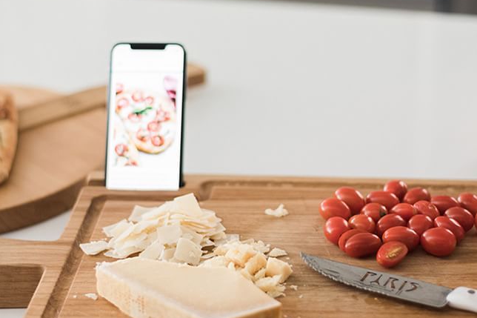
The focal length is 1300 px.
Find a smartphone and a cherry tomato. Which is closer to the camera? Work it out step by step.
Smartphone: pixel (145, 117), depth ≈ 120.3 cm
Cherry tomato: pixel (402, 236), depth ≈ 107.9 cm
Compare the depths: 107.9 < 120.3
Closer: cherry tomato
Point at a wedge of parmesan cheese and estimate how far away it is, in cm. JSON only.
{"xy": [189, 302], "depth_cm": 95.6}
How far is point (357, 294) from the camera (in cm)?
102.2
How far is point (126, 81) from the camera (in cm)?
121.3
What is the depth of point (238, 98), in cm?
156.4
